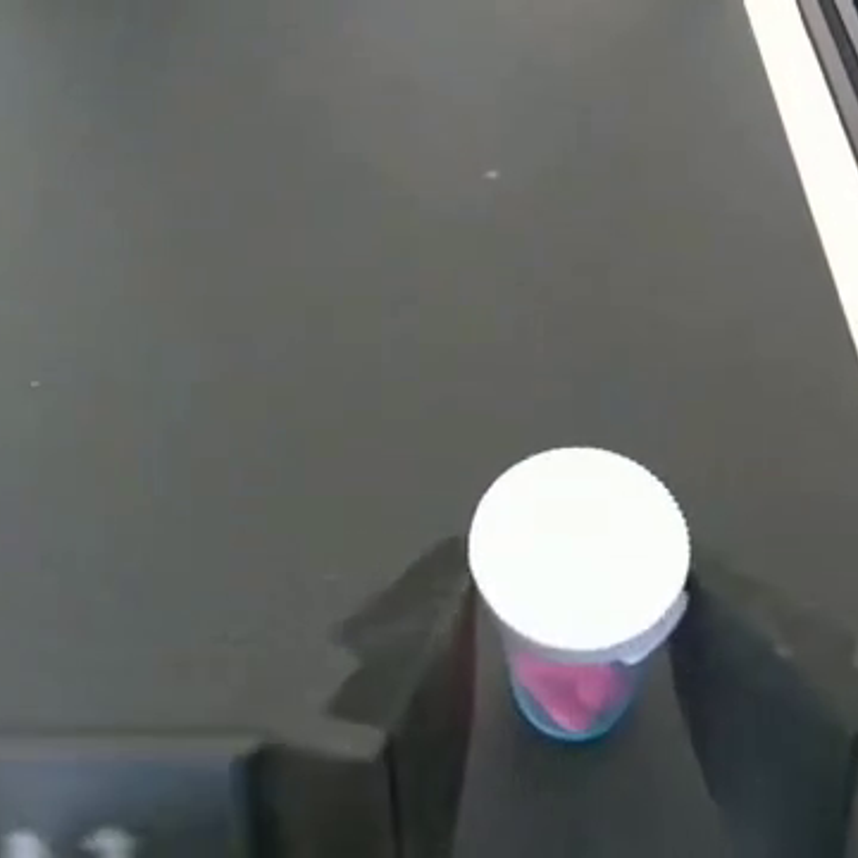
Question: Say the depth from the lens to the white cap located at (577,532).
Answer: 9.4 cm

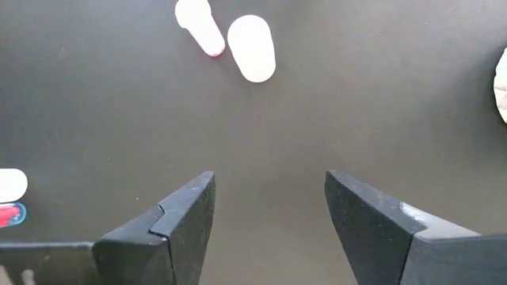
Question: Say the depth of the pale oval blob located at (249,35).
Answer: 18.6 cm

